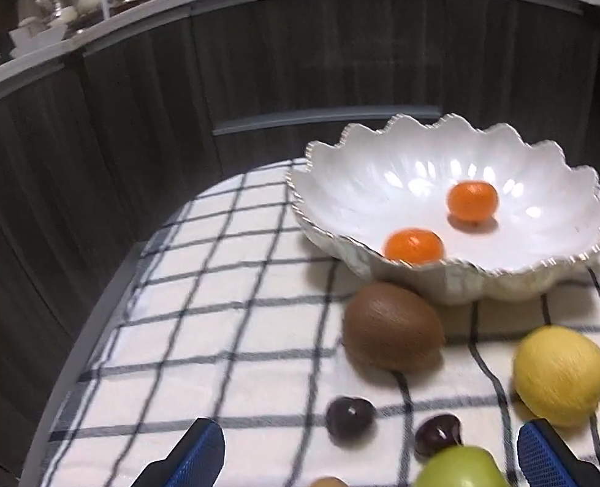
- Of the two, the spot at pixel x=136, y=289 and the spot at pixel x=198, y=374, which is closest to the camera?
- The spot at pixel x=198, y=374
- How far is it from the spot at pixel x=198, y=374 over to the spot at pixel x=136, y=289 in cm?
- 13.8 cm
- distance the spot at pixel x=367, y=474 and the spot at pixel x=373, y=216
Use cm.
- 24.8 cm
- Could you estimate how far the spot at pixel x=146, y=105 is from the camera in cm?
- 93.8 cm
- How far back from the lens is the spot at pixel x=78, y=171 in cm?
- 93.5 cm
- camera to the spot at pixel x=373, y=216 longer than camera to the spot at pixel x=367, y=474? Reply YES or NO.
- YES
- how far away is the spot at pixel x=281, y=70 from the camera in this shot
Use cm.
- 86.4 cm
